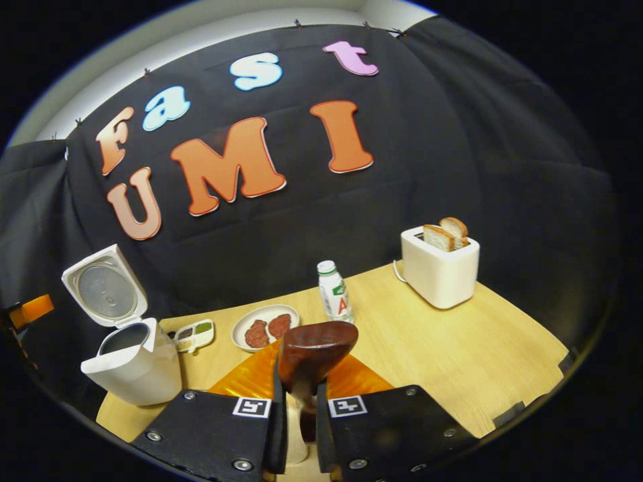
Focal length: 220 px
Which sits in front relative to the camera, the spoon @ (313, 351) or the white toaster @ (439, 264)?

the spoon

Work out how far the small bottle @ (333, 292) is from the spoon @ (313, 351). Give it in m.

0.393 meters

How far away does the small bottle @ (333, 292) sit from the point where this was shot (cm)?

45.5 centimeters

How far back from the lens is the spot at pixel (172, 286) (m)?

0.766 meters

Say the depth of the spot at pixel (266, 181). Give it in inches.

26.0 inches

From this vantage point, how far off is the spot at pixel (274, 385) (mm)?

80 millimeters

